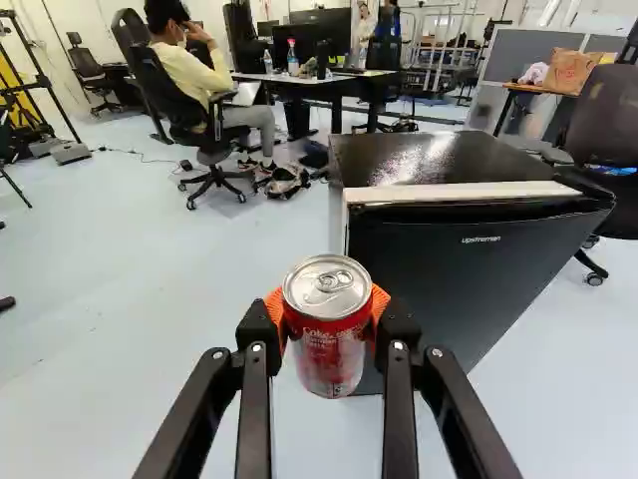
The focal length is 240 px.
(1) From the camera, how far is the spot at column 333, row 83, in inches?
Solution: It's about 66.6 in away.
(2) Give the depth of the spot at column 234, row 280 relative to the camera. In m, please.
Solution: Looks like 1.322 m.
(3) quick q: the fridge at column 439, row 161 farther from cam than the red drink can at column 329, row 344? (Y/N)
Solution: Y
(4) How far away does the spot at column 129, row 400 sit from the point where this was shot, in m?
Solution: 0.859 m, roughly.
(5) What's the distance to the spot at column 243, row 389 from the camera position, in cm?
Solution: Its depth is about 10.4 cm.
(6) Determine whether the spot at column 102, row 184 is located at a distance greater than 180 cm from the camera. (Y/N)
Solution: Y
